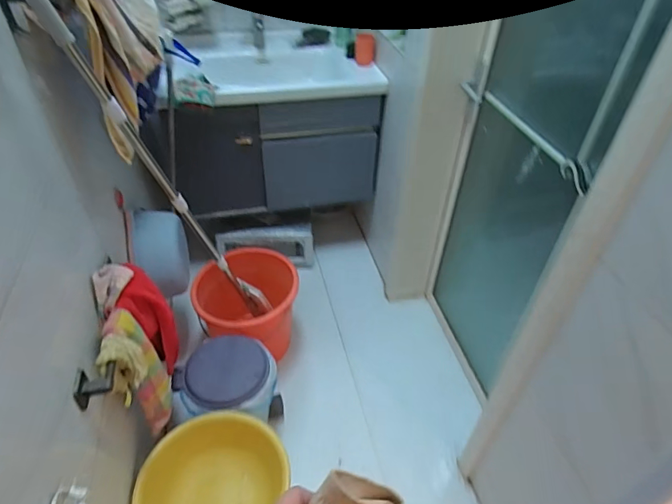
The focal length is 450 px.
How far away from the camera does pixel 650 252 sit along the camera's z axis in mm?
640

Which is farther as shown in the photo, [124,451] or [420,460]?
[420,460]

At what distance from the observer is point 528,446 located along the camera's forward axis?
39.29 inches

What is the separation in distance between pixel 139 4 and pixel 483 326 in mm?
1505

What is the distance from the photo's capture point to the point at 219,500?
107.7 centimetres

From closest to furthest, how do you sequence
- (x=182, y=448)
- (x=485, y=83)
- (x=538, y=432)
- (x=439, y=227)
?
(x=538, y=432), (x=182, y=448), (x=485, y=83), (x=439, y=227)

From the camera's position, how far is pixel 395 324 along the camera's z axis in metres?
1.862

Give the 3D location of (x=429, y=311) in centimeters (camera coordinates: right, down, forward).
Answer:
(38.2, 24.1, 182.1)

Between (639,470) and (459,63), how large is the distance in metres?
1.031

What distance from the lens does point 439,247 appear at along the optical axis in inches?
66.42

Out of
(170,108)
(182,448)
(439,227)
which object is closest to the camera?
(182,448)

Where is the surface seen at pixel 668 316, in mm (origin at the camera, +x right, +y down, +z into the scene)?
(476, 92, 630)

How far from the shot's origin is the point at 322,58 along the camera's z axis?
1726mm

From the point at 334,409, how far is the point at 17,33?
129.7cm

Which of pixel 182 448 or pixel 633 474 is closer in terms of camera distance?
pixel 633 474

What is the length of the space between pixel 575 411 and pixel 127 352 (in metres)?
0.895

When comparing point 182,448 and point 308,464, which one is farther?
point 308,464

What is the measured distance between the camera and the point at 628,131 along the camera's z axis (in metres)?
0.637

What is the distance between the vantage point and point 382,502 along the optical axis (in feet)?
1.286

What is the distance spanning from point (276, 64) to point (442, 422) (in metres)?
1.420

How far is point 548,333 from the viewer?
88.8 centimetres

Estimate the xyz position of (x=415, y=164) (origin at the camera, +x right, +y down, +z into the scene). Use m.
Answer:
(0.262, -0.289, 1.473)

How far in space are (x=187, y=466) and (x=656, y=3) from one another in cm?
132.9
